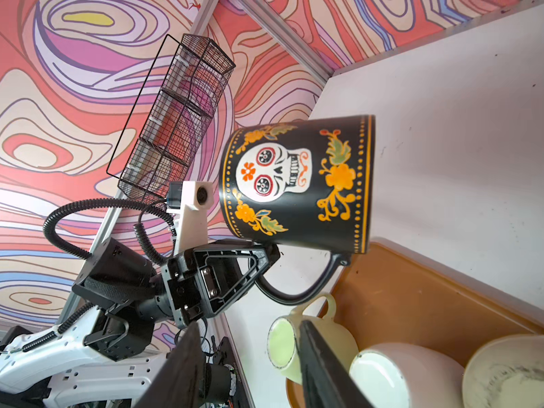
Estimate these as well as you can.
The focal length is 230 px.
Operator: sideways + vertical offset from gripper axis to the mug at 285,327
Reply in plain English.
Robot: To center the mug at 285,327 on the tool axis, the gripper moves 4.7 cm to the right and 18.4 cm down.
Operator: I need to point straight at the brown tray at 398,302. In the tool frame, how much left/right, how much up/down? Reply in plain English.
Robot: It's 19.3 cm to the right and 15.0 cm down in the gripper's frame.
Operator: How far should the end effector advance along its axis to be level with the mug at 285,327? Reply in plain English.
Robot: 14.0 cm more.
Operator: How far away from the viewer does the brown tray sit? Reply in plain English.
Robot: Around 29.4 cm.
